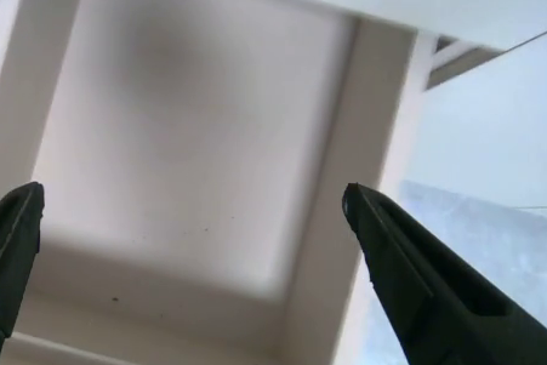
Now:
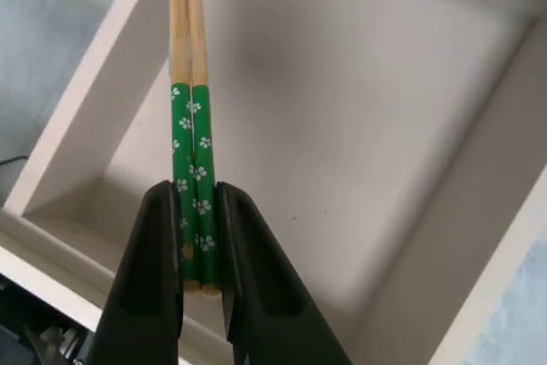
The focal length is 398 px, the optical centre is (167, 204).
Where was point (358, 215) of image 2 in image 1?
[261, 213]
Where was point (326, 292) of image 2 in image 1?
[251, 289]
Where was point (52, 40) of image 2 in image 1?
out of view
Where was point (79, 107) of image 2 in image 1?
out of view
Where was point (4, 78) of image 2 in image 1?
out of view
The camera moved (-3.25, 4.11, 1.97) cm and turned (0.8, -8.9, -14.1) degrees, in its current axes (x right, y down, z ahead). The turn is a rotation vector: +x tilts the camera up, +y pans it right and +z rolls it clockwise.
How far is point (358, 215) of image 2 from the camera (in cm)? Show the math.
Same point in image 1: (261, 213)
Lens distortion: small
Corrected for the turn = (261, 213) rotated by (-0.8, 8.9, 14.1) degrees = (323, 251)
Parallax in y = 251 - 215 = 36 px
Pixels from centre = 251 - 204 = 47 px
Depth = (focal length * move down - pixels from centre * move ahead) / parallax = (398 * 4.11 - 47 * 1.97) / 36 = (1635.78 - 92.59) / 36 = 1543.19 / 36 = 42.9 cm
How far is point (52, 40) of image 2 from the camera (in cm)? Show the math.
Same point in image 1: out of view, so can't triangulate
Estimated depth ~ 86.4 cm
